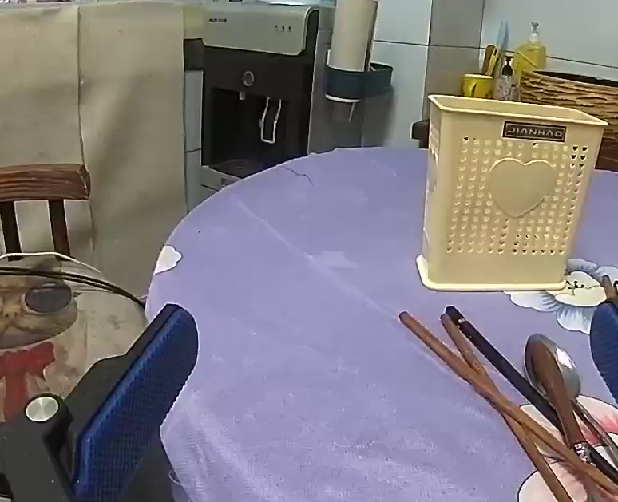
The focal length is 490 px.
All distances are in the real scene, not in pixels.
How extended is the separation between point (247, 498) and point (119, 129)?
38.61 inches

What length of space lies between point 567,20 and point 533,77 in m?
0.412

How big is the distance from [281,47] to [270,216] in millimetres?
590

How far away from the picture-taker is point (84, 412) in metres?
0.079

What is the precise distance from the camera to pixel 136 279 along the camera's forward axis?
1.205 metres

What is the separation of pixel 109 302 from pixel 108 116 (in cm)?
59.9

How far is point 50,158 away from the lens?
2.995ft

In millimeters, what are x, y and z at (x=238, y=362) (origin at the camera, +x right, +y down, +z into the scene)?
(-48, 74, 318)

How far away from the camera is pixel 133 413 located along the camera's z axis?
3.46 inches

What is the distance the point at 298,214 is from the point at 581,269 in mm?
309

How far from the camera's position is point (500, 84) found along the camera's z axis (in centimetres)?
123.9

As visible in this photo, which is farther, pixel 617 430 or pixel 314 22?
pixel 314 22

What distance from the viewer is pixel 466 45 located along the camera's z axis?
4.168 feet

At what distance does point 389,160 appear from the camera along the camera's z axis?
2.445 feet

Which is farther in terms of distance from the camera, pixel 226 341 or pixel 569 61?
pixel 569 61

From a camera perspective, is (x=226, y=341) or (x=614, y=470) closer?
(x=614, y=470)

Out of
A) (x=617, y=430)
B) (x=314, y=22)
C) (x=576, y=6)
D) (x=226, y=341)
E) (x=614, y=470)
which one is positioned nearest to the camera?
(x=614, y=470)

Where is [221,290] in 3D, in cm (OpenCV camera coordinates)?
(-7.2, 3.3, 39.8)

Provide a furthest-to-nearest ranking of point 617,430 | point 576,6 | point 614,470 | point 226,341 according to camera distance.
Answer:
point 576,6 > point 226,341 > point 617,430 > point 614,470

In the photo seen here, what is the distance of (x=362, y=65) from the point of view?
3.245 feet

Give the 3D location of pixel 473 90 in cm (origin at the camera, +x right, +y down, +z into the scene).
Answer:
(45.3, -44.3, 125.5)

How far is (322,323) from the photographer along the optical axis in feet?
1.187

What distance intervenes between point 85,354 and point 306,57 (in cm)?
75.4
